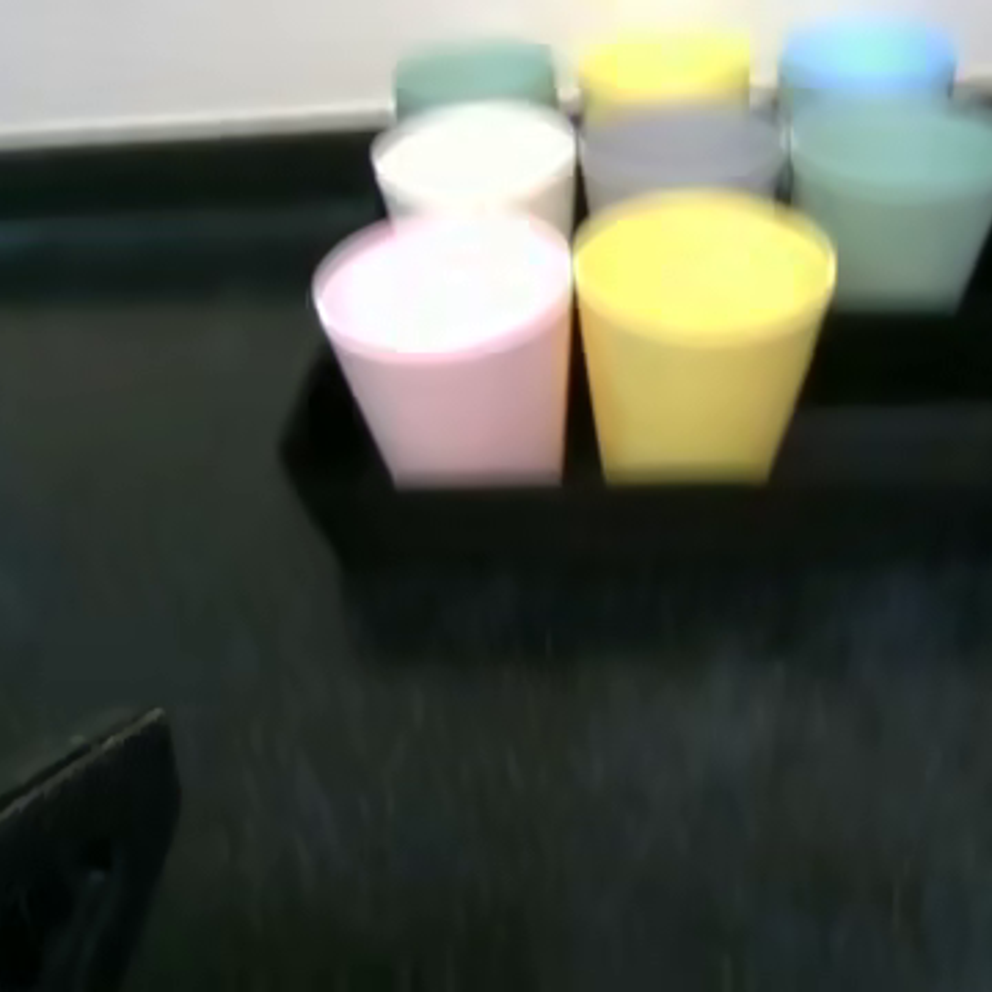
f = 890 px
**Question:** Hey, how wide's the yellow plastic cup at (704, 265)? Tell me briefly.
**Answer:** Approximately 6.6 cm.

**Question:** How wide is the pale pink cup at (447, 285) from the gripper's point of view? Answer in a sentence.
**Answer:** My estimate is 6.7 cm.

**Question:** What's the z-distance of the yellow plastic cup at (704, 265) from the camera? Answer in a sentence.
**Answer:** The yellow plastic cup at (704, 265) sits about 27.7 cm away.

